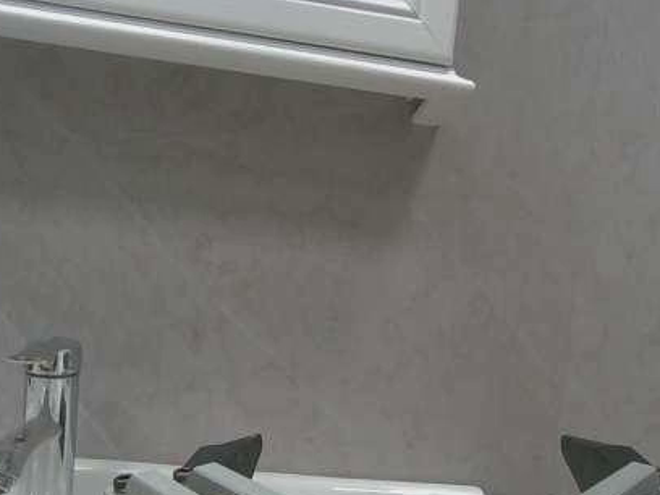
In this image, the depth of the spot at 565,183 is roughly 65 centimeters.
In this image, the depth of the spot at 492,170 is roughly 65 centimeters.
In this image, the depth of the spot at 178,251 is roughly 63 centimeters.
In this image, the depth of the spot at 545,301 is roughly 65 centimeters.
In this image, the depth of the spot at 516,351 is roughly 64 centimeters.
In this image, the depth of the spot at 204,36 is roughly 52 centimeters.
